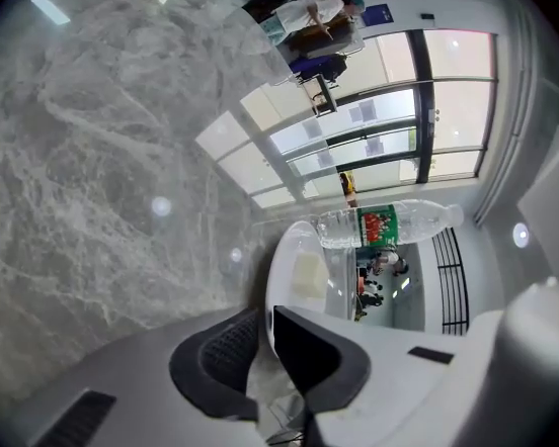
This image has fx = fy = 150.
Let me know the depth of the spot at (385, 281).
569.0cm

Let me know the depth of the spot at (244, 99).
13.2cm

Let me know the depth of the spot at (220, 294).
8.7cm

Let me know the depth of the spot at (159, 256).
6.0cm

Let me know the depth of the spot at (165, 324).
5.8cm

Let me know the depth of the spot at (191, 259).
7.5cm

